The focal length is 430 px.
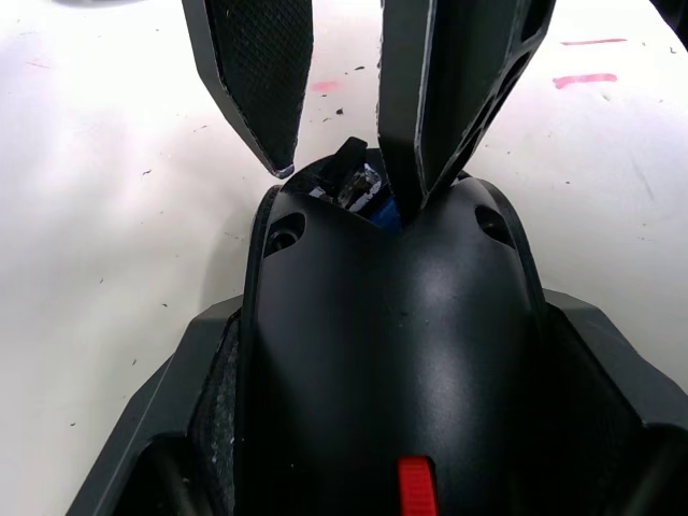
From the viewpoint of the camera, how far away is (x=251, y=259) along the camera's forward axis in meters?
0.084

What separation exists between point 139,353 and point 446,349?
8.0 centimetres

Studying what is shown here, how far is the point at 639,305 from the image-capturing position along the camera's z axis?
106mm

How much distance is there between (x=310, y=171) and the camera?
100mm

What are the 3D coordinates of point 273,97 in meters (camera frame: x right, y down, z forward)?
(-0.016, -0.035, 0.093)

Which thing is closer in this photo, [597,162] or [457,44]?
[457,44]

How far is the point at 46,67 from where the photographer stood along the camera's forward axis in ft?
0.591

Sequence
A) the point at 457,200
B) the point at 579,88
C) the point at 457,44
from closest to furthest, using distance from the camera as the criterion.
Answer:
the point at 457,44 → the point at 457,200 → the point at 579,88

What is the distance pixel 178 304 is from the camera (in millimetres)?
116

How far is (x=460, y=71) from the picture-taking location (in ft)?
0.208

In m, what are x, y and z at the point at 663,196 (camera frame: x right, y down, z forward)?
(0.093, -0.018, 0.123)

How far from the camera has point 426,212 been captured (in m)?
0.090

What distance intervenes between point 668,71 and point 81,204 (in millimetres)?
209

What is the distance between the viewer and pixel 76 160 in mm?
149

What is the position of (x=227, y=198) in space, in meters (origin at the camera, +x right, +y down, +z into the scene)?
(-0.037, -0.019, 0.133)

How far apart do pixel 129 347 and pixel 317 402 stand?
2.65 inches

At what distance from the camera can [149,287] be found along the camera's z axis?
4.71 inches

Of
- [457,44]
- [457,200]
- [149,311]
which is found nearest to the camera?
[457,44]

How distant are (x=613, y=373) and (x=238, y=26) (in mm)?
84

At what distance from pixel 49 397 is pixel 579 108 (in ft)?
0.598

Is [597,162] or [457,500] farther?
[597,162]

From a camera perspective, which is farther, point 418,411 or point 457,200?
point 457,200

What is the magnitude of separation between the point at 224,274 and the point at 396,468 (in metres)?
0.075
